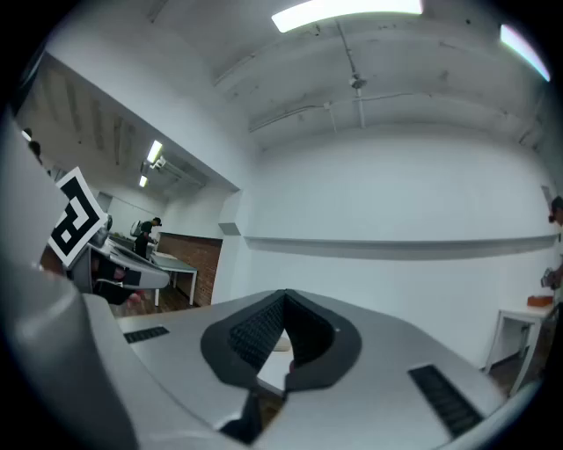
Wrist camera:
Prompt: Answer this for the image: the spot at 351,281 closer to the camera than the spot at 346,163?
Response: Yes.

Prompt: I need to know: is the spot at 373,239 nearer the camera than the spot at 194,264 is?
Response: Yes.

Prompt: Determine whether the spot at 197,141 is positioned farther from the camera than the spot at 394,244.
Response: Yes.

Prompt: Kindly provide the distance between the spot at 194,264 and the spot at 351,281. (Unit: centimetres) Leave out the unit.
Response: 282.7

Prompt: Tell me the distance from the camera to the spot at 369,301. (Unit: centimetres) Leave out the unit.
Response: 100.0

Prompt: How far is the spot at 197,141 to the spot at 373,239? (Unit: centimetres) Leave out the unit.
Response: 208.5

